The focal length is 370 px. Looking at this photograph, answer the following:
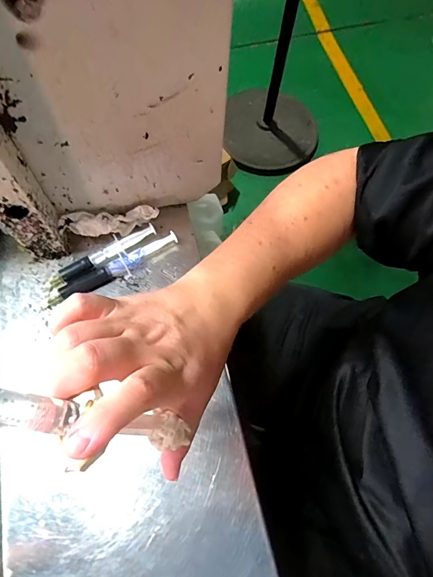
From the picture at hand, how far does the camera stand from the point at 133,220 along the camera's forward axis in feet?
1.51

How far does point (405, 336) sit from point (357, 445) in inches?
4.81

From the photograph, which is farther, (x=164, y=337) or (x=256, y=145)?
(x=256, y=145)

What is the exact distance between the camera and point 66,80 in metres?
0.29

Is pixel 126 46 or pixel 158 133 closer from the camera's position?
pixel 126 46

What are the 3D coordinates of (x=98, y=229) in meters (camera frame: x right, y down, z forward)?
(-0.143, -0.071, 0.447)

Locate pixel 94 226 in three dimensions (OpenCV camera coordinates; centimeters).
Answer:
(-14.7, -7.5, 44.4)

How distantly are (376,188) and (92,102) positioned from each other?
25.4 centimetres

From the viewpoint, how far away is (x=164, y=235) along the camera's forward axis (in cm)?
46.4

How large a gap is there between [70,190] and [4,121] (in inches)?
4.17

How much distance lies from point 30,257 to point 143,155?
18.9 centimetres

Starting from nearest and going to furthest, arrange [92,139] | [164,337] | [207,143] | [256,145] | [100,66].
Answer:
[164,337], [100,66], [92,139], [207,143], [256,145]

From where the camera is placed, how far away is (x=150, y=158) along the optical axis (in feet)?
1.30

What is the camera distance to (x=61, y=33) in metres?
0.26

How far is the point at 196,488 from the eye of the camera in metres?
0.36

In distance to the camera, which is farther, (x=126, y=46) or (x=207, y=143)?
(x=207, y=143)

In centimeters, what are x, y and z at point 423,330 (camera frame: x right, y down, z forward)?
(16.2, 3.3, 29.0)

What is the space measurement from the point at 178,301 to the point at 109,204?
0.791 feet

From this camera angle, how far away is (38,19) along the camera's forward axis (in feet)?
0.82

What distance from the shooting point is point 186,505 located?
1.161 ft

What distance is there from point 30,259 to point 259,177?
1197mm

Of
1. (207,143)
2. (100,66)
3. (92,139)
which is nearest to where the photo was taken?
(100,66)

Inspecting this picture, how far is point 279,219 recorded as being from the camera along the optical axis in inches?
12.29
